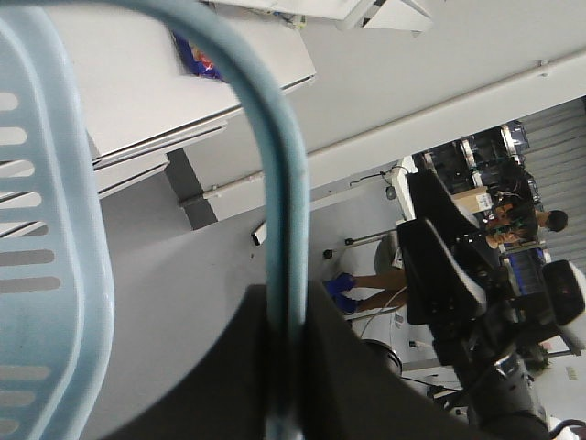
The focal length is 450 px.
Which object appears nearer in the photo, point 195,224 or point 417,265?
point 417,265

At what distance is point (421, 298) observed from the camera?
33.8cm

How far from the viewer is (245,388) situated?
0.072 meters

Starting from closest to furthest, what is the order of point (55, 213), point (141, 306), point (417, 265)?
point (55, 213) < point (417, 265) < point (141, 306)

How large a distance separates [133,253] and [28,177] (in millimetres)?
1202

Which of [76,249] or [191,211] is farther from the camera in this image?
[191,211]

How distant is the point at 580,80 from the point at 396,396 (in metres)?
1.314

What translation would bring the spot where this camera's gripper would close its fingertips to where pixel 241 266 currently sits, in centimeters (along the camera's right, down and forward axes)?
(-17.4, 24.9, 177.6)

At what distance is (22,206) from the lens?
0.245 m

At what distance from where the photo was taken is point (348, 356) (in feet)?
0.283

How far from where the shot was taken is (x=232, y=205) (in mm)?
1567

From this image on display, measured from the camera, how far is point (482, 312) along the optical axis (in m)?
0.342

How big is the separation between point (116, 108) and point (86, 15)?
0.109 meters

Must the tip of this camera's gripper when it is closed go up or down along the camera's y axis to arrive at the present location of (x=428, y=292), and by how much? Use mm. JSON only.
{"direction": "down", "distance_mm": 39}

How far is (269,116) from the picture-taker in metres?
0.091

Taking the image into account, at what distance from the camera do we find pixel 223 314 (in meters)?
1.700

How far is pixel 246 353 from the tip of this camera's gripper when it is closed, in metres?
0.038

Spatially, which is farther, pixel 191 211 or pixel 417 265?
pixel 191 211

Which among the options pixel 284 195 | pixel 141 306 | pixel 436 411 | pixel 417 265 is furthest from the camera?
pixel 141 306

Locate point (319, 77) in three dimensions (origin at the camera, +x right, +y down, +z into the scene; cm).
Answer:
(10.3, -34.8, 128.8)

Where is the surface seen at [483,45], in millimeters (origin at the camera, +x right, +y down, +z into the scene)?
(506, -389, 1148)

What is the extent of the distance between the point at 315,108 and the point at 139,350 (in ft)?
2.837

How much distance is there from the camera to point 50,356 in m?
0.252

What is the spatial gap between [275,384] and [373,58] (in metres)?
1.232

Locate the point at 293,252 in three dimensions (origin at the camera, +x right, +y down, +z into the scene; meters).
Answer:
(0.002, 0.011, 0.098)

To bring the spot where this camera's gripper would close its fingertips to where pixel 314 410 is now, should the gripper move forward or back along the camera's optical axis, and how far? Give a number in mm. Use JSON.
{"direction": "back", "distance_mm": 29}

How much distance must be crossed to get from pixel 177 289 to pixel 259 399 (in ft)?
4.942
